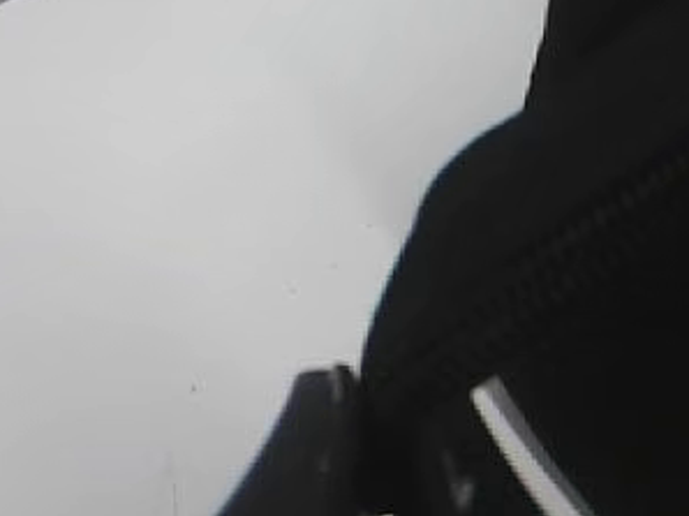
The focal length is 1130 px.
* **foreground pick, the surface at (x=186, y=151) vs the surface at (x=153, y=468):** the surface at (x=153, y=468)
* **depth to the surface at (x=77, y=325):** 30.7 cm
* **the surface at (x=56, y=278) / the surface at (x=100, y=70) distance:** 7.9 cm
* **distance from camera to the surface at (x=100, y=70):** 36.2 cm
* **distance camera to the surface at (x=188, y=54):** 36.1 cm
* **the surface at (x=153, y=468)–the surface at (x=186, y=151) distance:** 9.9 cm
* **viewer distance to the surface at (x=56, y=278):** 31.7 cm
